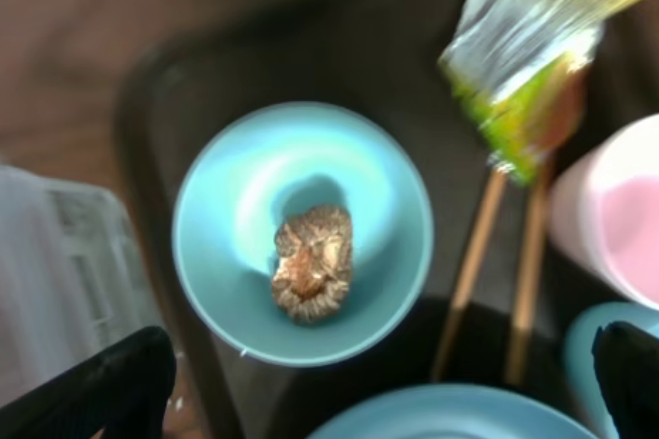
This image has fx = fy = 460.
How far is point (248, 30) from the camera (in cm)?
27.3
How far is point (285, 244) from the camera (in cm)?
24.6
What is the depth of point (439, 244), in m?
0.260
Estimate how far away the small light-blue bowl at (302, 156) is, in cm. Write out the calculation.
Physical size: about 13.5 cm
Opposite edges: (209, 327), (395, 141)
Size in the image = sqrt((395 - 209)^2 + (327 - 141)^2) = 263 px
Depth = focal length * physical size / size in the image = 460 * 13.5 / 263 = 23.6 cm
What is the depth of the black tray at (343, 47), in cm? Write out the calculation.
Physical size: about 19.7 cm
Opposite edges: (151, 264), (485, 162)
Size in the image = sqrt((485 - 151)^2 + (264 - 162)^2) = 349 px
Depth = focal length * physical size / size in the image = 460 * 19.7 / 349 = 26.0 cm
